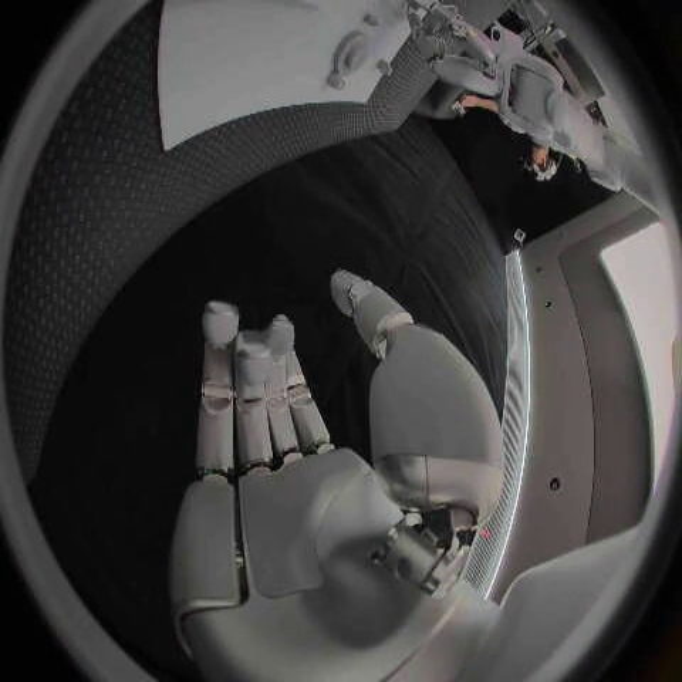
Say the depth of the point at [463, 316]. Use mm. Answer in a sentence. The camera is 1021 mm from the point at [463, 316].
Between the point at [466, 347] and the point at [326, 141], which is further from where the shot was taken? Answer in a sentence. I'd go with the point at [466, 347].
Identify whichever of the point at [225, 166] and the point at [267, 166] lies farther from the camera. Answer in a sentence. The point at [267, 166] is more distant.
